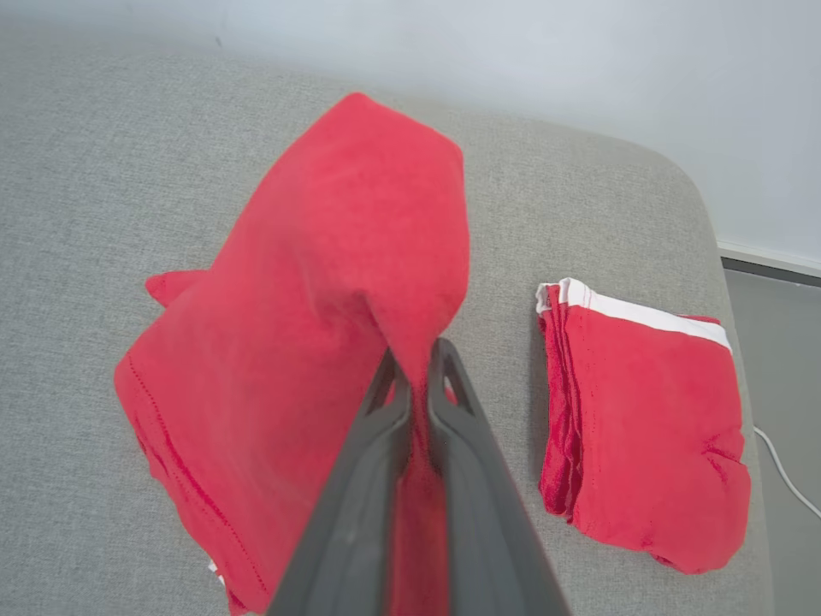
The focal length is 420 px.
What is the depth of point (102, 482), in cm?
21.8
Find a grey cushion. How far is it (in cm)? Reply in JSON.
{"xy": [85, 146], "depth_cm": 27.4}
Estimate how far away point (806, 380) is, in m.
0.730
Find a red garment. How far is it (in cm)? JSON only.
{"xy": [644, 477], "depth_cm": 24.1}
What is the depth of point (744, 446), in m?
0.301
